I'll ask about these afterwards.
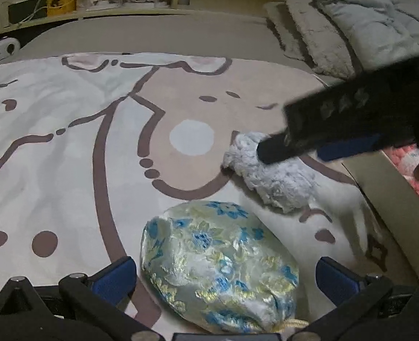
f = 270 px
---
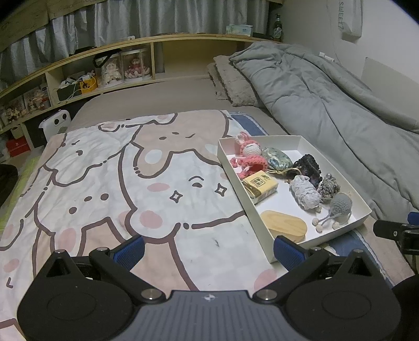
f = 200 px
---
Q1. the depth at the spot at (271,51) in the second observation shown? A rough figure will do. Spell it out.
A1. seventy-three centimetres

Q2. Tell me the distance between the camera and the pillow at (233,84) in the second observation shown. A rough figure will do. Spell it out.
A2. eighty-two centimetres

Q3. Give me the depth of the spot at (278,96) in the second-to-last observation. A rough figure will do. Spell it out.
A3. thirty-nine centimetres

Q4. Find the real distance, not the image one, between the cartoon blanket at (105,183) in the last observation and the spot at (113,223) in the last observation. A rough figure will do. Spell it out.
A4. thirteen centimetres

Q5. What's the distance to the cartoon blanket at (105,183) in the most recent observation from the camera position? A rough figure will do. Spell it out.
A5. forty-two centimetres

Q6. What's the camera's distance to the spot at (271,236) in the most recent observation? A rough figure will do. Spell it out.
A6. twenty-eight centimetres

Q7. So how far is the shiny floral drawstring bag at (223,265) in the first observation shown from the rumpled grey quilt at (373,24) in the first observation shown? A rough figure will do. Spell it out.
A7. seventy-four centimetres

